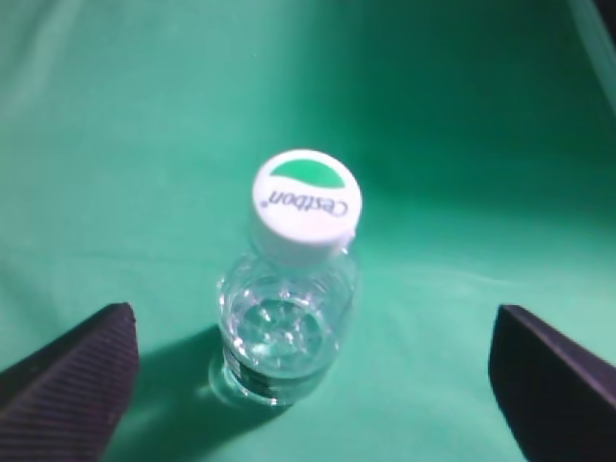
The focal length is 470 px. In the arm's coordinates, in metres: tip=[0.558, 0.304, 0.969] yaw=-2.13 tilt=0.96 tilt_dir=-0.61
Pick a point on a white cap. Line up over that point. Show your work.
White cap: at (306, 196)
Spot straight below the gripper: (285, 446)
Error right in the picture ≈ -0.005 m, after correcting for the viewing angle (in raw pixels, the point is right of the landing spot)
Error up in the picture ≈ 0.034 m
Picture right, in the arm's axes = (cos(yaw), sin(yaw)) = (cos(-2.13), sin(-2.13)) = (-0.531, -0.848)
Picture up, in the arm's axes = (-sin(yaw), cos(yaw)) = (0.848, -0.531)
Move = error right * picture right + error up * picture up = -0.005 * (-0.531, -0.848) + 0.034 * (0.848, -0.531) = (0.031, -0.014) m
Target = tip + move = (0.558, 0.304) + (0.031, -0.014) = (0.589, 0.290) m
Distance to move = sqrt(0.031^2 + (-0.014)^2) = 0.034 m
Lined up before moving (within 0.02 m)? 0.034 >= 0.02, so no
